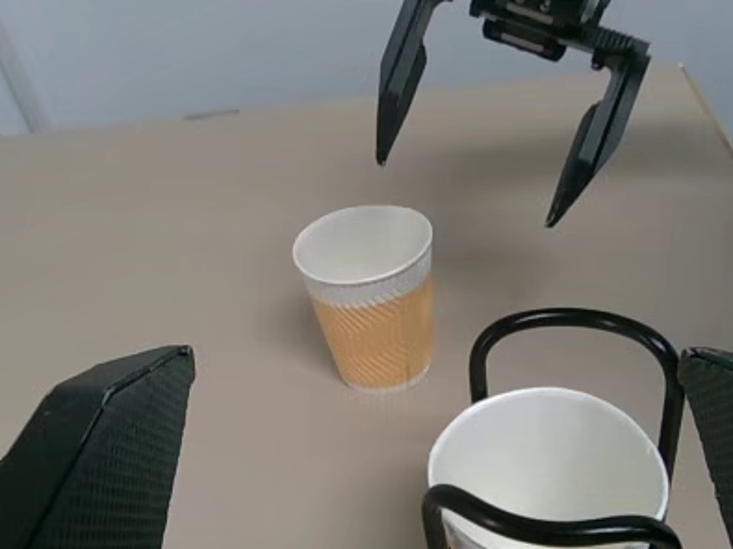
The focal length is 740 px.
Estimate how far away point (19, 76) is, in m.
0.872
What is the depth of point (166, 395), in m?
0.093
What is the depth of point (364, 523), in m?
0.329
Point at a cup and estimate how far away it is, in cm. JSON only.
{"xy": [364, 256], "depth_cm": 38.7}
